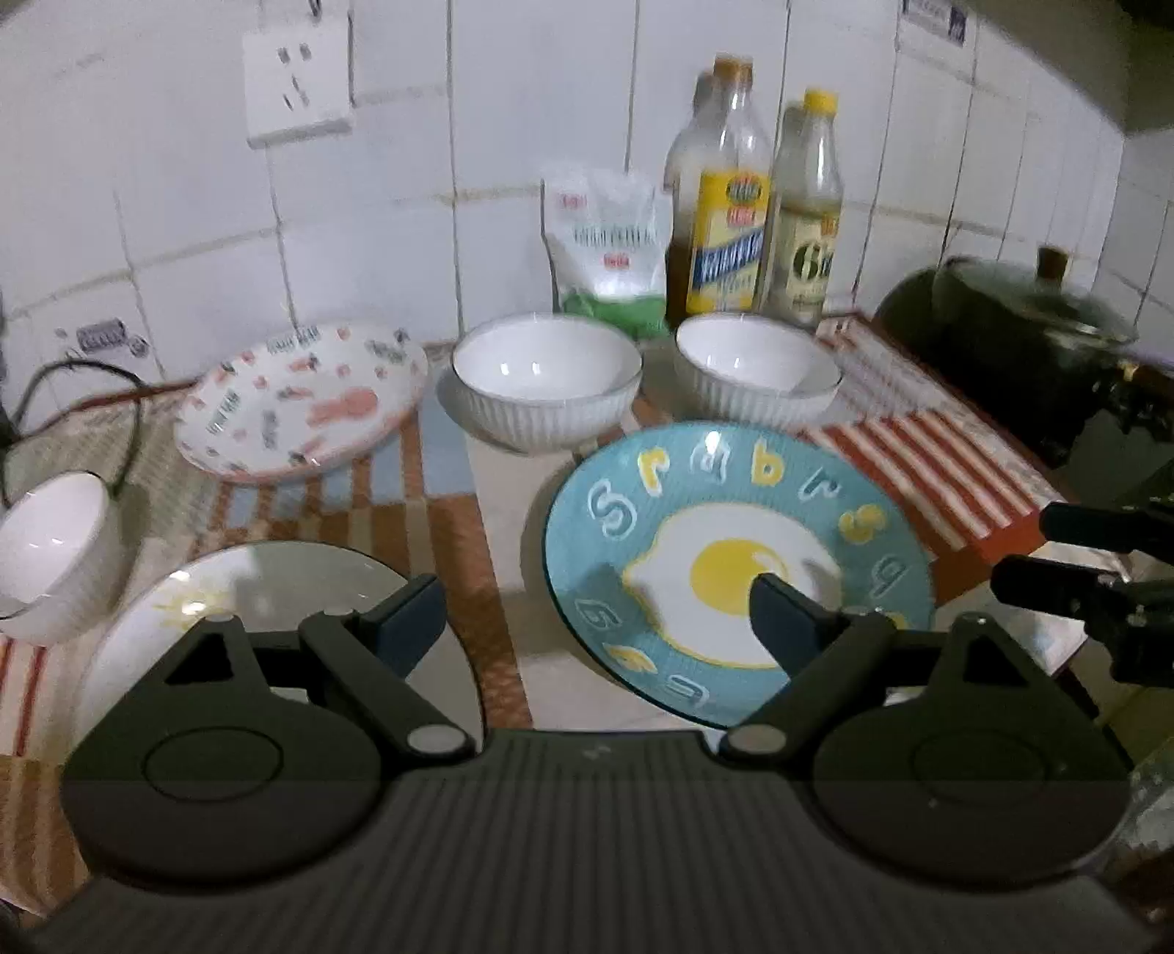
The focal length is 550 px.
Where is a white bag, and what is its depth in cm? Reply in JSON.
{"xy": [608, 243], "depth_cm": 44.8}
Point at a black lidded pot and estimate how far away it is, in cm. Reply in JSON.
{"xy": [1028, 344], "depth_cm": 39.9}
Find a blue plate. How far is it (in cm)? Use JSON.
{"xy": [734, 514], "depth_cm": 30.9}
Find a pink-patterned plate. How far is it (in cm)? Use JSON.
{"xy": [301, 404], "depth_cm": 38.2}
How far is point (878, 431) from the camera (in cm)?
39.7
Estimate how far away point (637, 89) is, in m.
0.392
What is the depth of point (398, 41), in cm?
31.3
